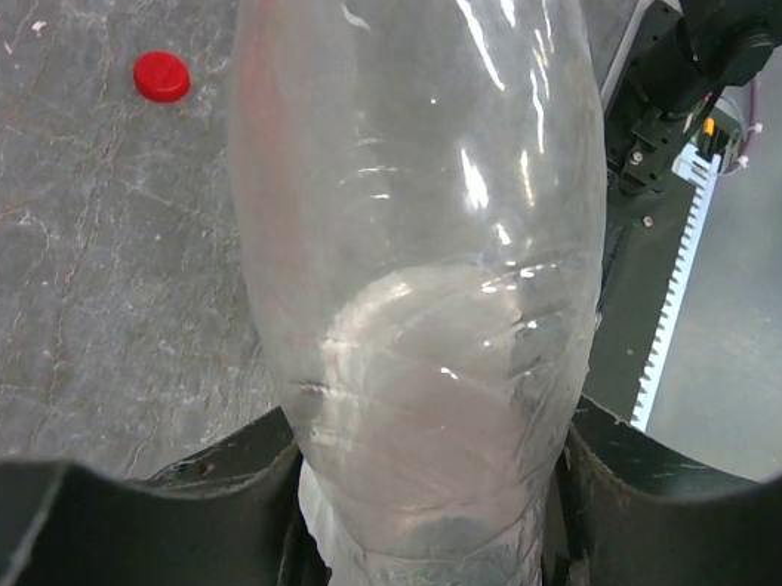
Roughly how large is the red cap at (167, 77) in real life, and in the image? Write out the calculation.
True size ≈ 3.2 cm
Edge pixels: (134, 77), (188, 77)
Apparent size = 188 - 134 = 54 px
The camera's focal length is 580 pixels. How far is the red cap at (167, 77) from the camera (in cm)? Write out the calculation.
Distance from the camera = focal length × true size / apparent size = 580 × 3.2 / 54 = 34.4 cm
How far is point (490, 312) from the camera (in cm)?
7.4
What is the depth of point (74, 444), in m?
0.303
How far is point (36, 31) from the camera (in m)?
0.356
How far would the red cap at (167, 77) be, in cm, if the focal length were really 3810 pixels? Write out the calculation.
Distance from the camera = focal length × true size / apparent size = 3810 × 3.2 / 54 = 225.8 cm
